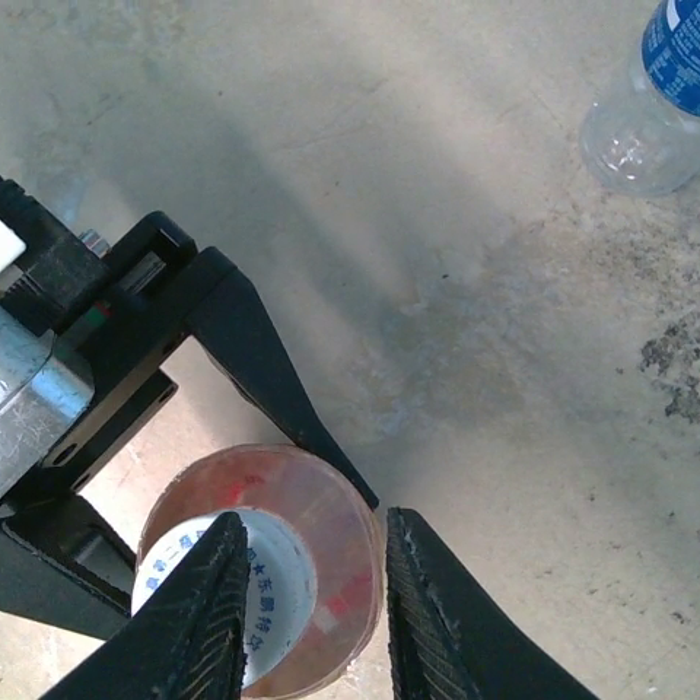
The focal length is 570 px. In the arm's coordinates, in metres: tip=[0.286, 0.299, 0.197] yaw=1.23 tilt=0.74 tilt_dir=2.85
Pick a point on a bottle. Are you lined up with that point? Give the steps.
Bottle: at (697, 83)
Spot straight below the gripper: (329, 528)
Error right in the picture ≈ 0.146 m
Error up in the picture ≈ 0.164 m
Picture right, in the arm's axes = (cos(yaw), sin(yaw)) = (cos(1.23), sin(1.23)) = (0.334, 0.942)
Picture up, in the arm's axes = (-sin(yaw), cos(yaw)) = (-0.942, 0.334)
Move = error right · picture right + error up · picture up = 0.146 · (0.334, 0.942) + 0.164 · (-0.942, 0.334) = (-0.106, 0.192) m
Goal = tip + move = (0.286, 0.299) + (-0.106, 0.192) = (0.180, 0.491) m
Length of the move = √((-0.106)² + 0.192²) = 0.219 m
Lined up (within 0.02 m)? 0.219 ≥ 0.02, so no
